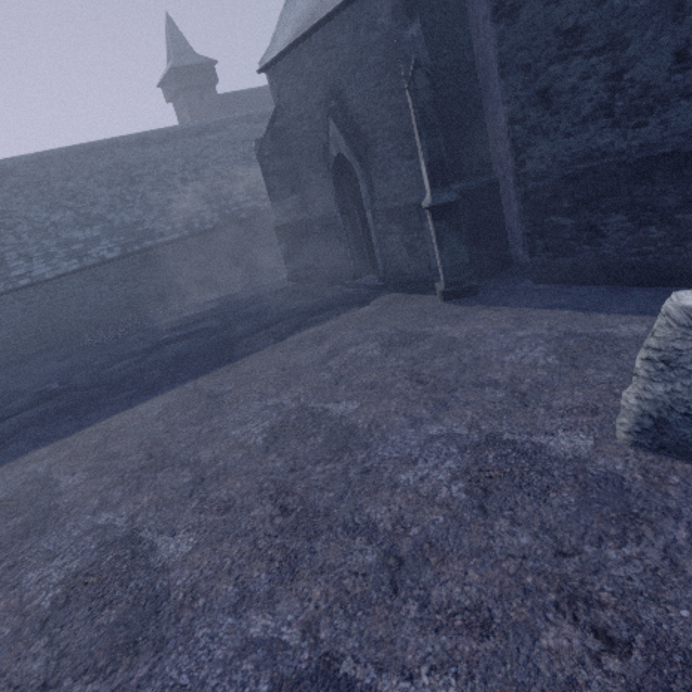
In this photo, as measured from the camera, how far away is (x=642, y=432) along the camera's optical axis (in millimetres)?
5360

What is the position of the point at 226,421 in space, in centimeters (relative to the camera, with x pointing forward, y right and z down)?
(843, -215, 134)

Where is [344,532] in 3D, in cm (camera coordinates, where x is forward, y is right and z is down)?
(521, -4, 196)

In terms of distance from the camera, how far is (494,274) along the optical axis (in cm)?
1288

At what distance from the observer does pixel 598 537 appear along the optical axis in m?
4.48

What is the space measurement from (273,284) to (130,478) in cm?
1352

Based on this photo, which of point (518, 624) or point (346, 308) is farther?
point (346, 308)

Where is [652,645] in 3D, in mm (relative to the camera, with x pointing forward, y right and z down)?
(3578, 2054, 2013)

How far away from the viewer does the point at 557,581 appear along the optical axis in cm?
417

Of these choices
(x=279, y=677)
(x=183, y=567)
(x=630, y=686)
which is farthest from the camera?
(x=183, y=567)

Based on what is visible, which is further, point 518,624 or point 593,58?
point 593,58

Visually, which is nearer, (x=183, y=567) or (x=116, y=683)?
(x=116, y=683)

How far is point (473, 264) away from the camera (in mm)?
12563

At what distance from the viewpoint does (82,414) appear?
34.9ft

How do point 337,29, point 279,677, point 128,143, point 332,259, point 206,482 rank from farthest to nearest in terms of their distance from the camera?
point 128,143
point 332,259
point 337,29
point 206,482
point 279,677

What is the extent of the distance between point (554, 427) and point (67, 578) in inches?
239

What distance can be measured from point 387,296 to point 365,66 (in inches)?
240

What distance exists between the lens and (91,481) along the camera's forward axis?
7543mm

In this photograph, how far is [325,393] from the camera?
857 cm

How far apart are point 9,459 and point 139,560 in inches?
227

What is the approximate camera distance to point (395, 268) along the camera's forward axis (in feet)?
45.7

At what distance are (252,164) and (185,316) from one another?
12.6 meters

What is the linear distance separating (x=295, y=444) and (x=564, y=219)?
24.1 ft
